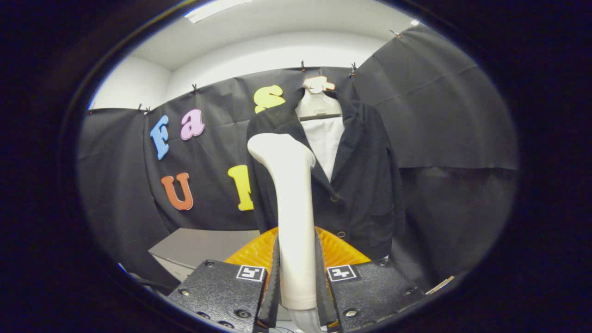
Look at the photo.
Find the distance between the spot at [412, 198] and the white garment steamer at [292, 208]. 0.715 m
Would you say the black jacket at [365, 185] or the white garment steamer at [292, 208] is farther from the camera? the black jacket
Give me the difference in range between the grey tabletop at [203, 245] and the spot at [343, 263], the first being farther. 0.333 m
